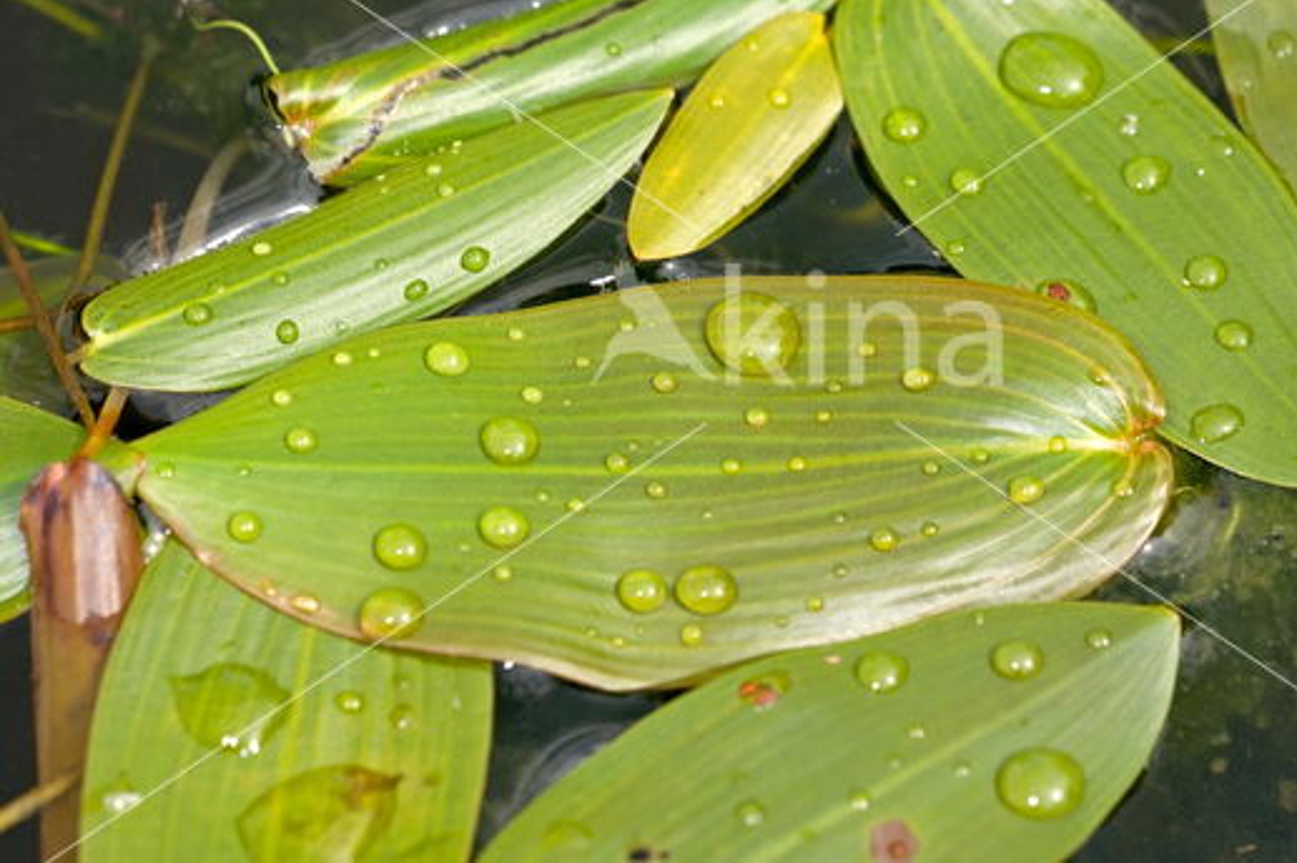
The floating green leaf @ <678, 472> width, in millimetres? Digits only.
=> 30
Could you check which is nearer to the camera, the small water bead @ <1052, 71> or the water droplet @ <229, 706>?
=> water droplet
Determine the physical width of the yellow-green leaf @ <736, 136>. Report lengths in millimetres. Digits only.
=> 11
